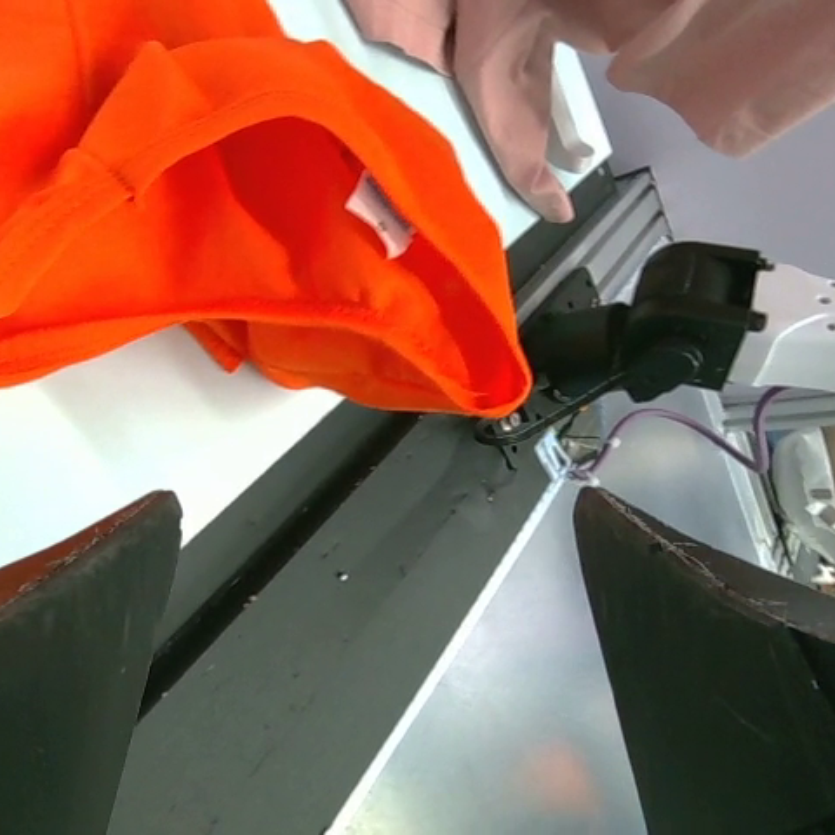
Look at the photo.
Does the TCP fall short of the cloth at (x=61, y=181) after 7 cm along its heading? yes
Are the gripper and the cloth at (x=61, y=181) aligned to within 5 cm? no
